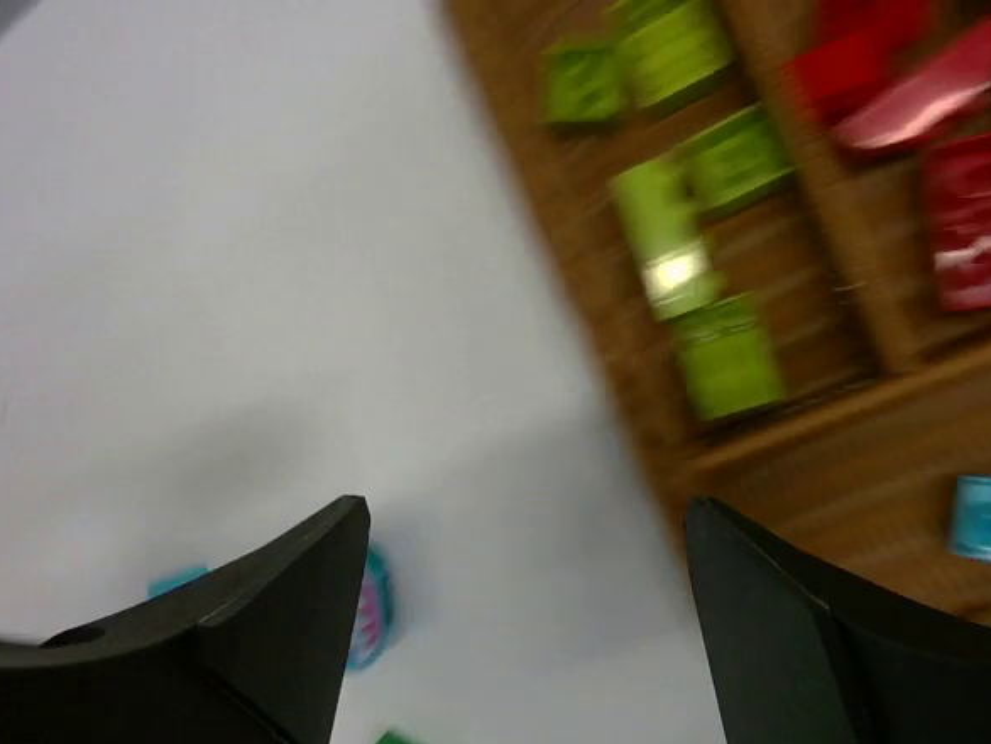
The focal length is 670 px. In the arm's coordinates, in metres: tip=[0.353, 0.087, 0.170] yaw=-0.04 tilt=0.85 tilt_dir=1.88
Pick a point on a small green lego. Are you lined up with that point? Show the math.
Small green lego: pixel (736, 161)
Where the gripper would land if lowered straight down: (665, 434)
Gap right in the picture ≈ 0.033 m
Gap up in the picture ≈ 0.116 m
Picture right, in the arm's axes = (cos(yaw), sin(yaw)) = (cos(-0.04), sin(-0.04)) = (0.999, -0.040)
Picture up, in the arm's axes = (-sin(yaw), cos(yaw)) = (0.040, 0.999)
Move = gap right * picture right + gap up * picture up = 0.033 * (0.999, -0.040) + 0.116 * (0.040, 0.999) = (0.038, 0.115) m
New position = tip + move = (0.353, 0.087) + (0.038, 0.115) = (0.391, 0.202) m
Distance to move = sqrt(0.038^2 + 0.115^2) = 0.121 m
Lined up (within 0.02 m)? 0.121 >= 0.02, so no
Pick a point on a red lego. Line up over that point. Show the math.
Red lego: pixel (988, 186)
Where the gripper would land if lowered straight down: (665, 434)
Gap right in the picture ≈ 0.124 m
Gap up in the picture ≈ 0.098 m
Picture right, in the arm's axes = (cos(yaw), sin(yaw)) = (cos(-0.04), sin(-0.04)) = (0.999, -0.040)
Picture up, in the arm's axes = (-sin(yaw), cos(yaw)) = (0.040, 0.999)
Move = gap right * picture right + gap up * picture up = 0.124 * (0.999, -0.040) + 0.098 * (0.040, 0.999) = (0.128, 0.093) m
New position = tip + move = (0.353, 0.087) + (0.128, 0.093) = (0.481, 0.180) m
Distance to move = sqrt(0.128^2 + 0.093^2) = 0.158 m
Lined up before the move (within 0.02 m)? 0.158 >= 0.02, so no
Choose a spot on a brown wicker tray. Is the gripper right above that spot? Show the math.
Brown wicker tray: pixel (875, 497)
Where the gripper would land if lowered straight down: (665, 434)
Gap right in the picture ≈ 0.092 m
Gap up in the picture ≈ -0.025 m
Picture right, in the arm's axes = (cos(yaw), sin(yaw)) = (cos(-0.04), sin(-0.04)) = (0.999, -0.040)
Picture up, in the arm's axes = (-sin(yaw), cos(yaw)) = (0.040, 0.999)
Move = gap right * picture right + gap up * picture up = 0.092 * (0.999, -0.040) + (-0.025) * (0.040, 0.999) = (0.091, -0.029) m
New position = tip + move = (0.353, 0.087) + (0.091, -0.029) = (0.444, 0.058) m
Distance to move = sqrt(0.091^2 + (-0.029)^2) = 0.096 m
Lined up (within 0.02 m)? 0.096 >= 0.02, so no
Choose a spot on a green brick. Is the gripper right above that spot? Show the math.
Green brick: pixel (582, 80)
Where the gripper would land if lowered straight down: (665, 434)
Gap right in the picture ≈ -0.031 m
Gap up in the picture ≈ 0.157 m
Picture right, in the arm's axes = (cos(yaw), sin(yaw)) = (cos(-0.04), sin(-0.04)) = (0.999, -0.040)
Picture up, in the arm's axes = (-sin(yaw), cos(yaw)) = (0.040, 0.999)
Move = gap right * picture right + gap up * picture up = -0.031 * (0.999, -0.040) + 0.157 * (0.040, 0.999) = (-0.025, 0.158) m
New position = tip + move = (0.353, 0.087) + (-0.025, 0.158) = (0.328, 0.245) m
Distance to move = sqrt((-0.025)^2 + 0.158^2) = 0.160 m
Lined up (within 0.02 m)? 0.160 >= 0.02, so no
